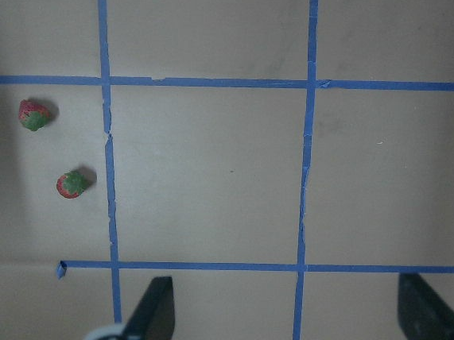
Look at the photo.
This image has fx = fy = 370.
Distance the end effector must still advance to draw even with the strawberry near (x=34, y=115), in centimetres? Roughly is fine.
27 cm
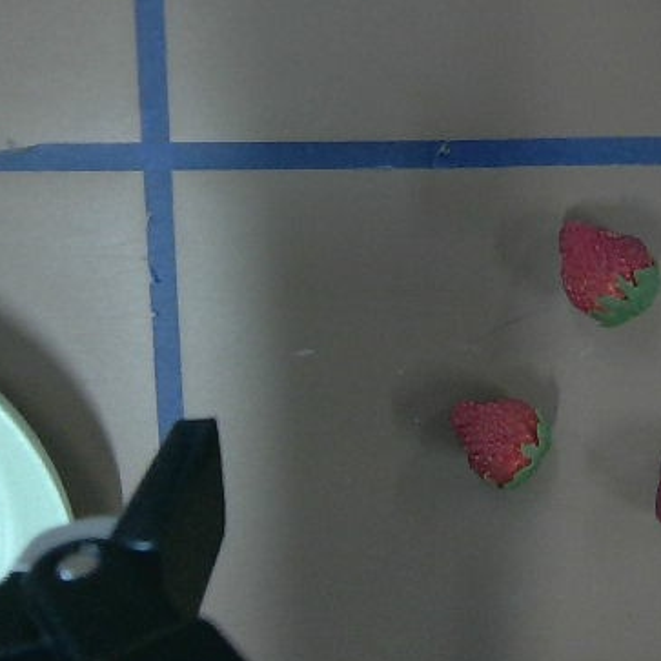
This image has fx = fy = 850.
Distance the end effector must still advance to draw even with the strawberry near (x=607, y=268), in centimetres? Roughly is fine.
13 cm
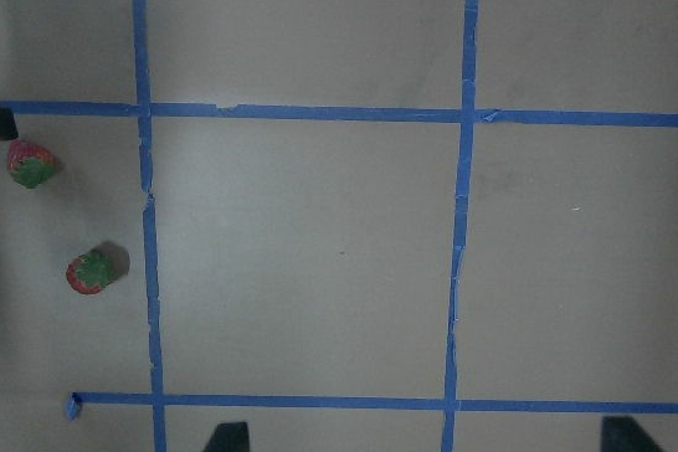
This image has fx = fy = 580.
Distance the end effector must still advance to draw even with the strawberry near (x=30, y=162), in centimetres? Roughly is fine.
26 cm
